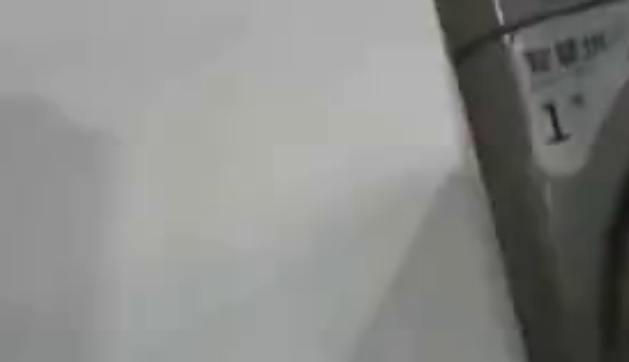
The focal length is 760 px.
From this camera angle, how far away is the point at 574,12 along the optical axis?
1.908 feet

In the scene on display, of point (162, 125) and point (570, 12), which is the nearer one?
point (570, 12)

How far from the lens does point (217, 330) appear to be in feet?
4.693

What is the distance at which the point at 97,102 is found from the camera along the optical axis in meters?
1.576

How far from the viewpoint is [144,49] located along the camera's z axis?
5.183 ft

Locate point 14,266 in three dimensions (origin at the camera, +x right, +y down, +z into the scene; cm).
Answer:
(-54.9, 16.4, 154.2)

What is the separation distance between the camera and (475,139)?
61.6 centimetres

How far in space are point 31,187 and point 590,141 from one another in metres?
1.249

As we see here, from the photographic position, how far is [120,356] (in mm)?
1460

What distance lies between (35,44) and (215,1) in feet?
1.183

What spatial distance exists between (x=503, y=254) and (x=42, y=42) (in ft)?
4.175

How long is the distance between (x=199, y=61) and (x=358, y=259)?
0.496 metres

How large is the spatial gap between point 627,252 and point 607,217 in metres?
0.030

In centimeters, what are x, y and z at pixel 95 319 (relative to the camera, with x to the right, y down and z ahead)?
(-39.5, 25.8, 148.6)

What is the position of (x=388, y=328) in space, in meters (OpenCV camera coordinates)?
(0.134, 0.266, 1.361)

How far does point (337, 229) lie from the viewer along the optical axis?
1.421 meters

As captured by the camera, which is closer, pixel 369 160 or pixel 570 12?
pixel 570 12

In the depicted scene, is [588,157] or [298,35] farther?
[298,35]

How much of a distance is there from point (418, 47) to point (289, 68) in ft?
0.817

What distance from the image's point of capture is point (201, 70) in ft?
5.070

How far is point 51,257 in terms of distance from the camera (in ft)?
5.020
